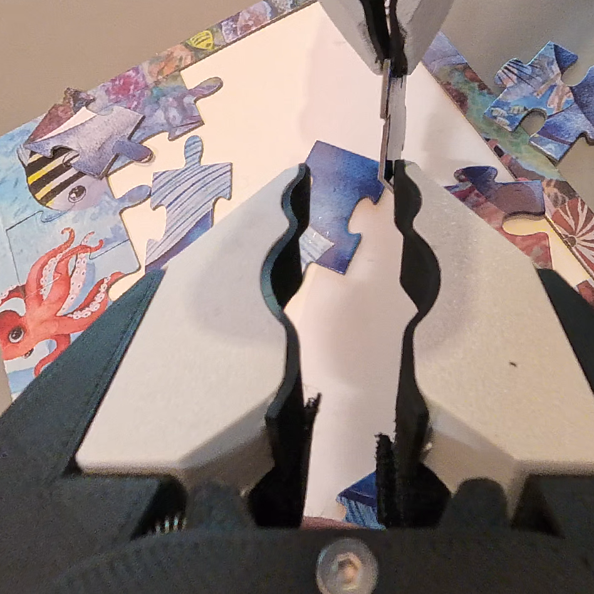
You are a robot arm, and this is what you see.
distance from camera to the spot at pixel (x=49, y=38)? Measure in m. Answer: About 0.251 meters.
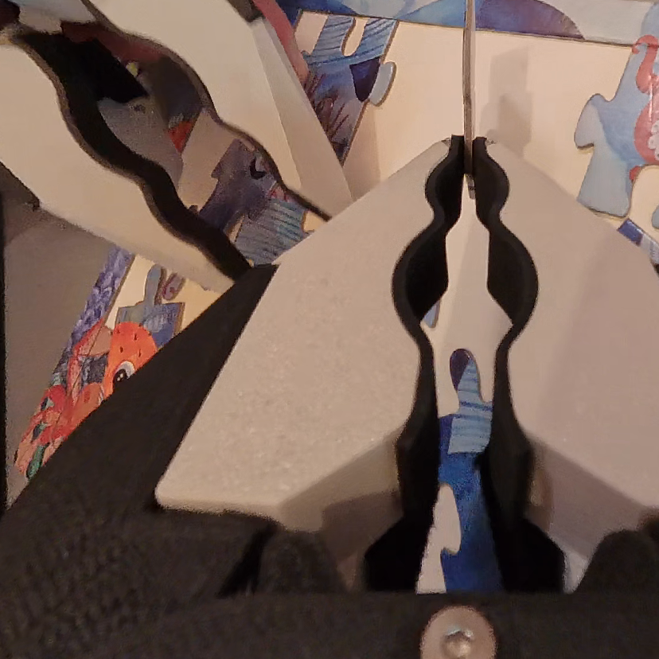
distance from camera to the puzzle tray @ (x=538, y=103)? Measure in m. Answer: About 0.165 meters.
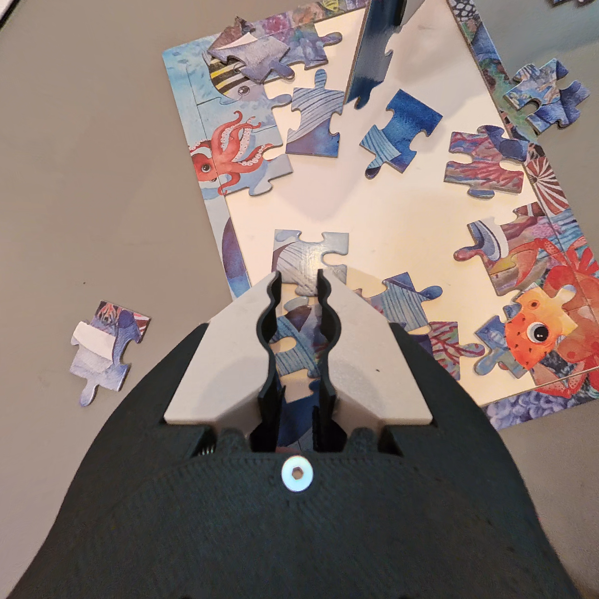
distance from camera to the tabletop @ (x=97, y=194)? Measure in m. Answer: About 0.167 meters.
